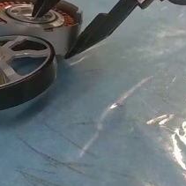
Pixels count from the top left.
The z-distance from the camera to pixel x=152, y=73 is thirty-one centimetres.
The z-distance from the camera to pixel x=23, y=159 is nineteen centimetres.
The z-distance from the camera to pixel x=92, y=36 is twenty-nine centimetres.
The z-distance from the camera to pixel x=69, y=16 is thirty-two centimetres.
